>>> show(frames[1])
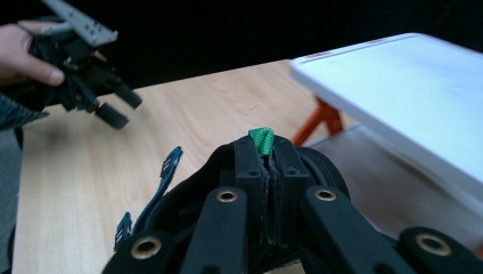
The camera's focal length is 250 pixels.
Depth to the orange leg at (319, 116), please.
35.7 cm
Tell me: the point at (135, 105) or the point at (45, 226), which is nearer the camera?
the point at (45, 226)
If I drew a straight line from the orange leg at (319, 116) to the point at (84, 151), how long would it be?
35.3 cm
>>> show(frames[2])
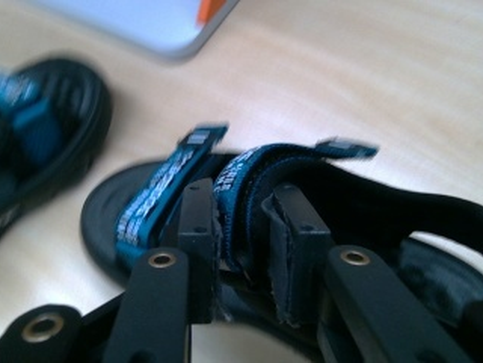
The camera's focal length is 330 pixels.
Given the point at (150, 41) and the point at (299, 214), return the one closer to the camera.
the point at (299, 214)
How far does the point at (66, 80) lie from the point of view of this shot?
19.3 cm
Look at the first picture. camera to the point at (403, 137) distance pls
18.6 cm
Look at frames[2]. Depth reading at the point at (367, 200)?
11.3 cm
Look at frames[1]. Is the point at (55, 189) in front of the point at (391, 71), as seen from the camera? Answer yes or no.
no
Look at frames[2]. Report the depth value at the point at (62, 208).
18.6 cm
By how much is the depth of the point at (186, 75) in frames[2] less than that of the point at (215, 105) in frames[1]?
26.1 cm
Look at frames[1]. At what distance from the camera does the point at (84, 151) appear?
37.2 cm
